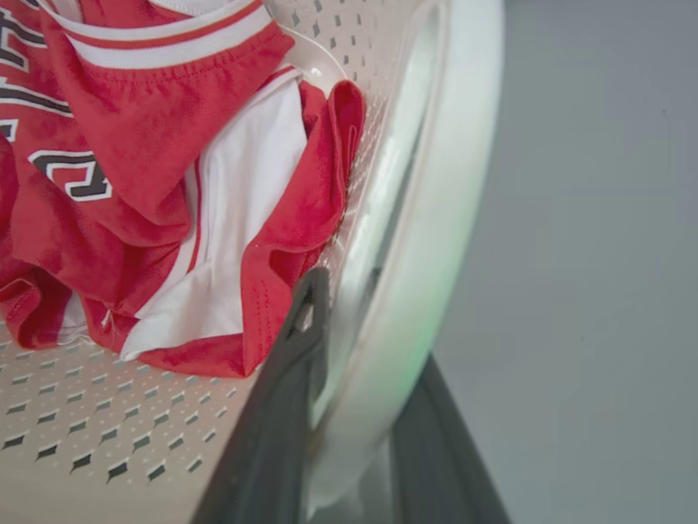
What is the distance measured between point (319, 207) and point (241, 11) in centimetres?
10.5

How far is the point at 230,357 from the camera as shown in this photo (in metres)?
0.21

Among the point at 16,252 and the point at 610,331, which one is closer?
the point at 16,252

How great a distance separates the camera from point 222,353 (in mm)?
208

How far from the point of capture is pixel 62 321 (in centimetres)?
21.1

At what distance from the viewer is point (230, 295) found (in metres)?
0.21

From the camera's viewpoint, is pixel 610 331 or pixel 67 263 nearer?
pixel 67 263

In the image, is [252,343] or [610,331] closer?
[252,343]

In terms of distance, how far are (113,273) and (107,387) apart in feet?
0.18

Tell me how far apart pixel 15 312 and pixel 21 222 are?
0.05 meters

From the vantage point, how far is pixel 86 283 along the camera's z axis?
0.20 metres

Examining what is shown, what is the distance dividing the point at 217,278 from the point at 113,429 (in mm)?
83

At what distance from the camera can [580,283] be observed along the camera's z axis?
0.28 meters

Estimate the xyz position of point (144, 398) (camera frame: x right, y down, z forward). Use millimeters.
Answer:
(-97, 65, 190)

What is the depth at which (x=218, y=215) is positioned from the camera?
213 mm

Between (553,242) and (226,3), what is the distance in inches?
9.66

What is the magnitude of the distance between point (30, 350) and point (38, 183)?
85mm

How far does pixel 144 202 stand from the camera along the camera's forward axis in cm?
19.3

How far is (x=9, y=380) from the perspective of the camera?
180 mm

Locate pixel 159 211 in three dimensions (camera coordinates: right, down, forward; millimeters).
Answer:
(-94, -25, 199)

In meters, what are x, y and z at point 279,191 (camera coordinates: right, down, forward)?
(-0.037, -0.037, 0.215)
